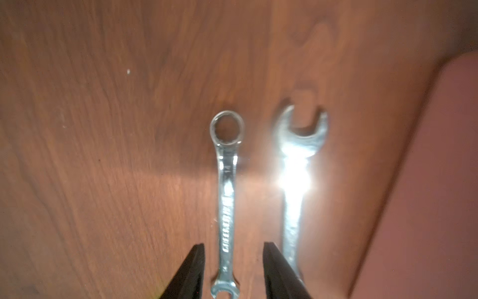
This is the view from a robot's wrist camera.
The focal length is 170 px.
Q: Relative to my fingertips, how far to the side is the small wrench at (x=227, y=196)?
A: left: 7 millimeters
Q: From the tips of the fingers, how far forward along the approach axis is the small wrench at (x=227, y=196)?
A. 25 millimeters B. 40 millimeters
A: B. 40 millimeters
